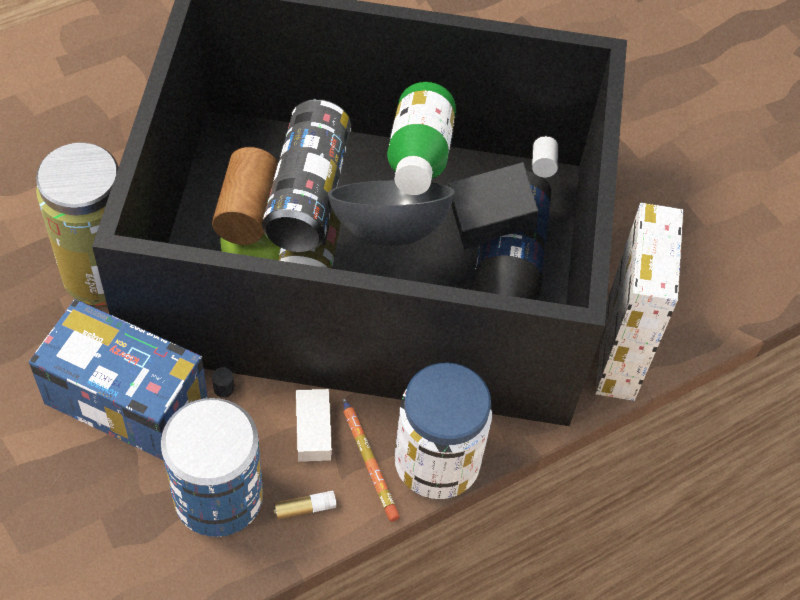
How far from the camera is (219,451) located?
1007 millimetres

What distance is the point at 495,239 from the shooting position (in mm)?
1188

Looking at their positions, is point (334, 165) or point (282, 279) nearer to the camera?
point (282, 279)

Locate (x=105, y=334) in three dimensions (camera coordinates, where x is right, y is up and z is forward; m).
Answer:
(-0.243, -0.028, 1.096)

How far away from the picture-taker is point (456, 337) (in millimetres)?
1061

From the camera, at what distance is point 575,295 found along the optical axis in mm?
1142

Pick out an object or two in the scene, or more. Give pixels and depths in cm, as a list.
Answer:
- bowl [390,217]: 105.2 cm
- jar [442,430]: 102.1 cm

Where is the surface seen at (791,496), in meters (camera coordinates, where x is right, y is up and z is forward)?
(0.625, -0.314, 2.120)

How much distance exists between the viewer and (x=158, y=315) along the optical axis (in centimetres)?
110.2

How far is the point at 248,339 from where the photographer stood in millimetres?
1114

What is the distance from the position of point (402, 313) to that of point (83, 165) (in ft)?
0.960

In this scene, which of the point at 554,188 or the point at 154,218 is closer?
the point at 154,218

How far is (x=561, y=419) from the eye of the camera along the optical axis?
1.149 metres

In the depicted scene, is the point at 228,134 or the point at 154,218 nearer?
the point at 154,218

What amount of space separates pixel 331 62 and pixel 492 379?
345mm

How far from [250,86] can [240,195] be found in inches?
7.67

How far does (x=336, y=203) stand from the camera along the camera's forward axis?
1.072 meters

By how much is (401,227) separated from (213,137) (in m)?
0.323
